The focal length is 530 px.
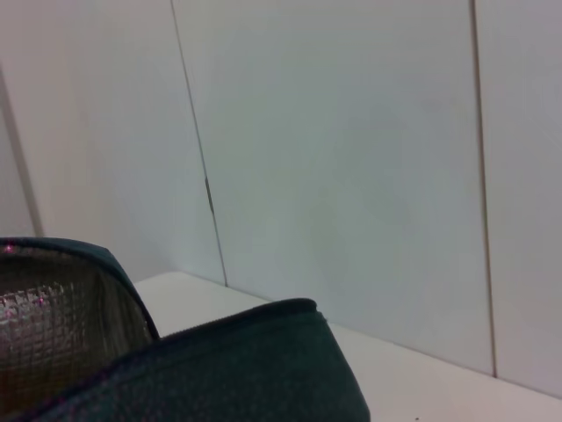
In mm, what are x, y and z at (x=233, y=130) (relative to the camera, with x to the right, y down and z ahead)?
(-63, -97, 621)

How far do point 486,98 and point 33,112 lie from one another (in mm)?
955

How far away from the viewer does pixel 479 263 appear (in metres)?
0.442

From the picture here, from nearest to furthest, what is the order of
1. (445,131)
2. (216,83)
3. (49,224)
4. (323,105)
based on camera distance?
1. (445,131)
2. (323,105)
3. (216,83)
4. (49,224)

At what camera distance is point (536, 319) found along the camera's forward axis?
421mm

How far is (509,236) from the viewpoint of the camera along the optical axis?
41.4cm

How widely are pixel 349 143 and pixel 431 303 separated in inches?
6.55

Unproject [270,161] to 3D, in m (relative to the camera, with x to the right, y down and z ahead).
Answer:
(-0.018, -0.058, 0.589)

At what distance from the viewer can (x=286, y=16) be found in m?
0.507

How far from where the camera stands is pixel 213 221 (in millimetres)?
716

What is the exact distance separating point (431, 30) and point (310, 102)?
0.145 m

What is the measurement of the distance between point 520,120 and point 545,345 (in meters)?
0.178

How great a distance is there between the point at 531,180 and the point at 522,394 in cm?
18.0

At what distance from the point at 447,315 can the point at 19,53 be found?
0.951 meters

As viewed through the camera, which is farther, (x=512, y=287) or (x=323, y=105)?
(x=323, y=105)

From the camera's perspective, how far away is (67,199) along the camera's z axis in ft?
3.592

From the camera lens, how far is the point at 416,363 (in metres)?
0.506

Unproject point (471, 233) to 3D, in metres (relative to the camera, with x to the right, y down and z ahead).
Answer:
(0.151, 0.016, 0.438)

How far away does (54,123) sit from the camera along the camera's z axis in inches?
39.95

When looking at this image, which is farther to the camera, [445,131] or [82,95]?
[82,95]

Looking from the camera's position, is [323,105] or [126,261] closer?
[323,105]

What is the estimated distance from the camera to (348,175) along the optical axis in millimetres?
514

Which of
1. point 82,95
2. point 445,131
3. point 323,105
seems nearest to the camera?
point 445,131
